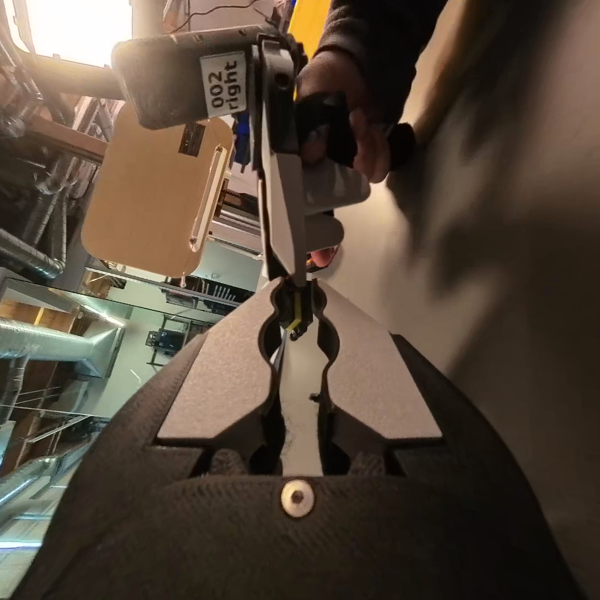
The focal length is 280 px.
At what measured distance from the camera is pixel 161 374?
79 millimetres

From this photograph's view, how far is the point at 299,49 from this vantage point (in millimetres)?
197

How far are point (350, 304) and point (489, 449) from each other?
6.3cm

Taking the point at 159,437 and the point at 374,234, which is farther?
the point at 374,234

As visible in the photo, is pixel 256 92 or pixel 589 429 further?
pixel 256 92

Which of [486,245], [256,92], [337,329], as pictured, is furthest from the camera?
[256,92]

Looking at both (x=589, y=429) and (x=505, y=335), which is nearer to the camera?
(x=589, y=429)

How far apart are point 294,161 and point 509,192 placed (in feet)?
0.32

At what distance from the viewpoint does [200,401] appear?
71mm

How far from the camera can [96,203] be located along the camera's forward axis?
1.824 ft

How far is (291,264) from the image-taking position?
138 millimetres

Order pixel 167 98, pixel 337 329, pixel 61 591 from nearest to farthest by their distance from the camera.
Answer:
pixel 61 591 < pixel 337 329 < pixel 167 98

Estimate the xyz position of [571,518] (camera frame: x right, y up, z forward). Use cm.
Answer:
(7.6, -6.1, 7.5)

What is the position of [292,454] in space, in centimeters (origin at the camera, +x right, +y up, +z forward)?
(-0.7, -14.5, 25.3)

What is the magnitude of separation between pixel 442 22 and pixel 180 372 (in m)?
0.31

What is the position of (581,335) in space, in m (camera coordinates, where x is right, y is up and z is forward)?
(0.088, -0.011, 0.086)

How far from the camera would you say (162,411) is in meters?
0.07

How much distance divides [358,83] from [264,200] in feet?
0.30

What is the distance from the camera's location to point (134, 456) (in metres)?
0.06

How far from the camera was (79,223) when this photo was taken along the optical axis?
3.63 meters

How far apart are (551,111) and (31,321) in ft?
18.29

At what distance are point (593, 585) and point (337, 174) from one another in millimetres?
178

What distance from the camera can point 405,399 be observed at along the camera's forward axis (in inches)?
2.83
